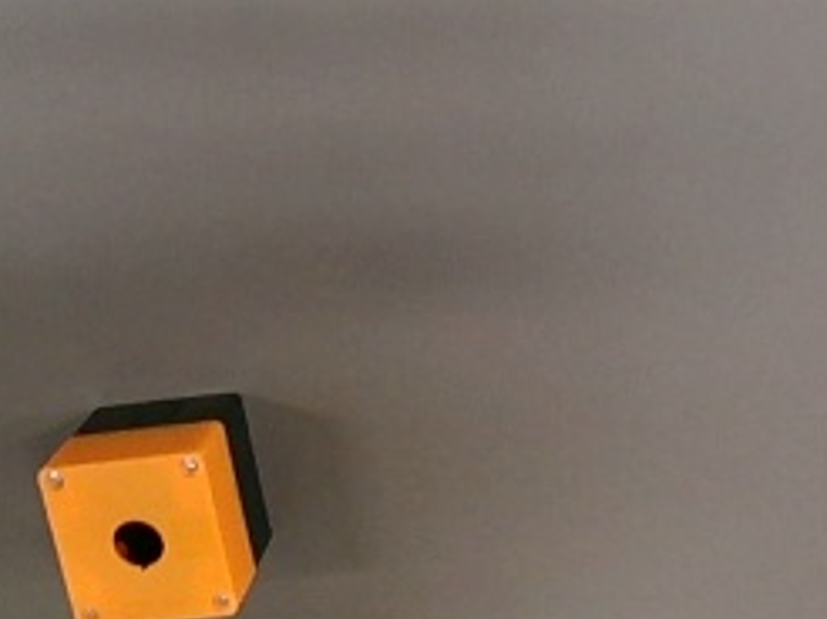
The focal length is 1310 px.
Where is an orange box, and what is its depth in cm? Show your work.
Location: (149, 492)
Endpoints: (53, 524), (260, 501)
Span in the image = sqrt((260 - 53)**2 + (524 - 501)**2) = 208 px
Actual span ~ 8.8 cm
Distance from the camera = focal length * actual span / span in the image = 1310 * 8.8 / 208 = 55.4 cm
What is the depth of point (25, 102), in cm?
56.9
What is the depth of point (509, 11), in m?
0.555
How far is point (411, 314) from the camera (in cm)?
59.1
